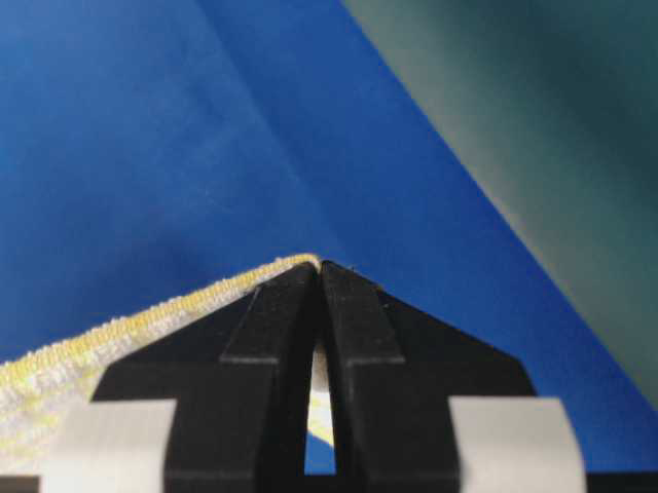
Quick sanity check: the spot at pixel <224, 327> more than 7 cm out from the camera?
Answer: Yes.
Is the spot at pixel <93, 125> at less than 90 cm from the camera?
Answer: Yes.
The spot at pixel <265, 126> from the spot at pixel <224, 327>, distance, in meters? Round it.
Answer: Measured point to point, the spot at pixel <265, 126> and the spot at pixel <224, 327> are 0.28 m apart.
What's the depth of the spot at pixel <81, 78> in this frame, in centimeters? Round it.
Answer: The spot at pixel <81, 78> sits 39 cm from the camera.
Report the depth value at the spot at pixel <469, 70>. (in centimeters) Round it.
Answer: From the lens, the spot at pixel <469, 70> is about 37 cm away.
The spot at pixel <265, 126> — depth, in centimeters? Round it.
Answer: From the viewpoint of this photo, the spot at pixel <265, 126> is 37 cm away.
